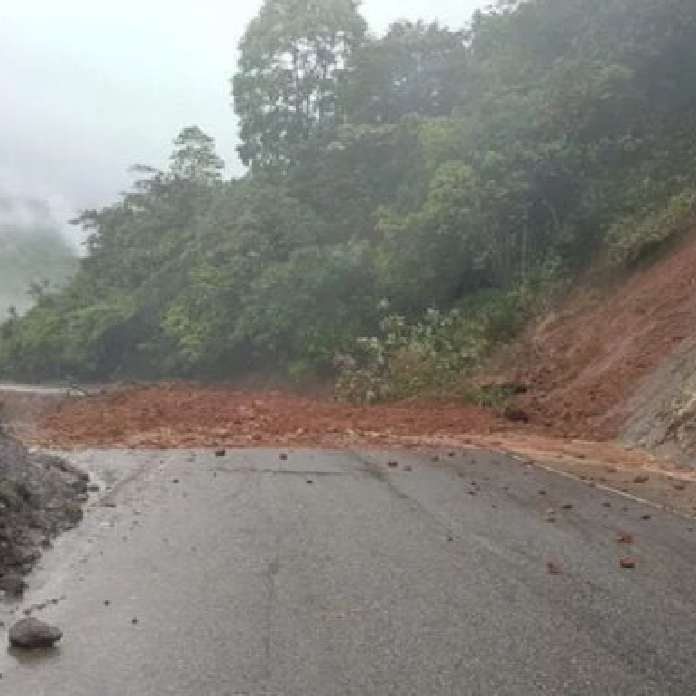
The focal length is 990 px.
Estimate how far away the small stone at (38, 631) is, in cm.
591.4
